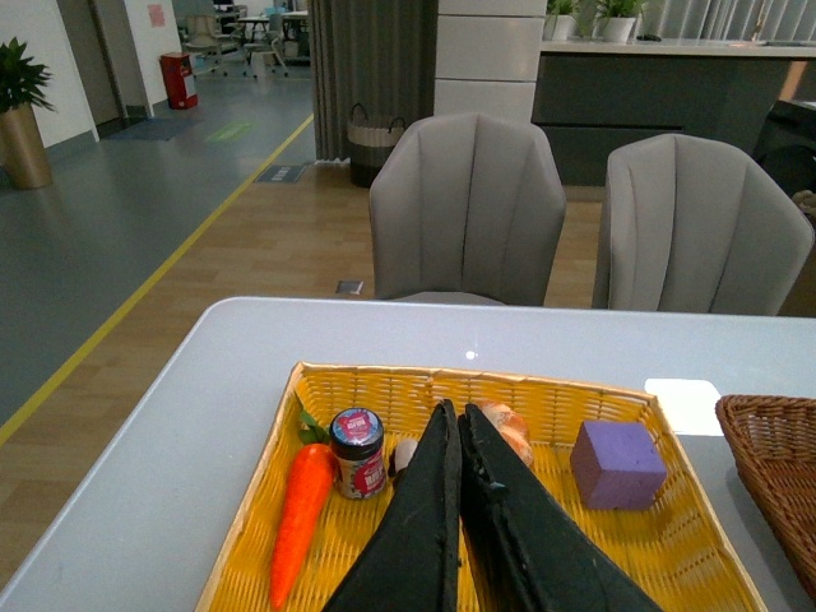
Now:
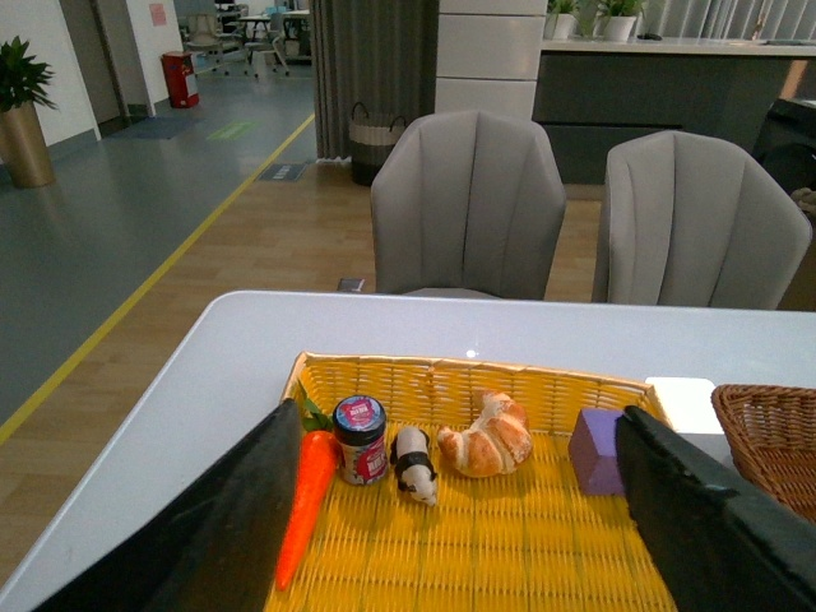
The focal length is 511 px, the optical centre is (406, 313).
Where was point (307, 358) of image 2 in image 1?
[304, 369]
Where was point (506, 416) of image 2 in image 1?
[507, 428]
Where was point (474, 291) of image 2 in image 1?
[474, 295]
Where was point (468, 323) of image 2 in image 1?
[468, 329]
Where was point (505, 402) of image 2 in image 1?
[505, 413]
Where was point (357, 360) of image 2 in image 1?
[355, 370]
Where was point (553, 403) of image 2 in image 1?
[555, 414]
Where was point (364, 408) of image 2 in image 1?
[361, 421]
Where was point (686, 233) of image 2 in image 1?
[688, 237]
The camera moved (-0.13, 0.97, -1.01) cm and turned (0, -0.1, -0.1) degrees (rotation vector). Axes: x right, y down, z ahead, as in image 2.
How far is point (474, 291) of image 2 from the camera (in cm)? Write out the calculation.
Match in image 1: (474, 295)
Lens distortion: small
Corrected for the turn = (474, 295) rotated by (0, 0.1, 0.1) degrees = (475, 295)
Parallax in y = 295 - 291 = 4 px, too small to triangulate
Depth: about 115.4 cm
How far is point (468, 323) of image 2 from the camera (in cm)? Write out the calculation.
Match in image 1: (468, 329)
Lens distortion: small
Corrected for the turn = (468, 329) rotated by (0, 0.1, 0.1) degrees = (469, 329)
Parallax in y = 329 - 323 = 6 px, too small to triangulate
Depth: about 77.2 cm
